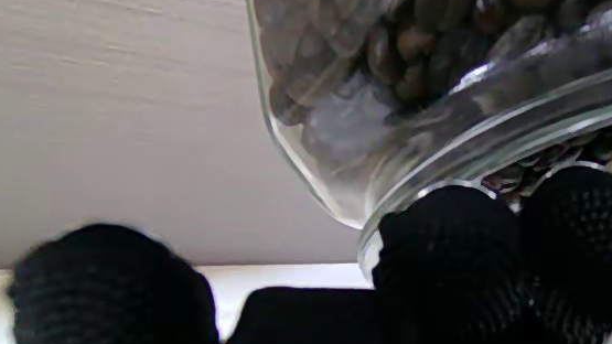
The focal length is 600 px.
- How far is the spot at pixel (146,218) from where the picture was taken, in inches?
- Maybe 14.6 inches.
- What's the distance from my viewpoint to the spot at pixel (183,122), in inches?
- Around 11.8 inches.
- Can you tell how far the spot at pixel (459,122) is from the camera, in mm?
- Looks like 90 millimetres.
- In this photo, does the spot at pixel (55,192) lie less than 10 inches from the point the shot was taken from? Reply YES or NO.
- NO.
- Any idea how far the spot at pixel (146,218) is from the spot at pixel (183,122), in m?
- That's roughly 0.094 metres.
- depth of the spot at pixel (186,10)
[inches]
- Estimated at 9.5 inches.
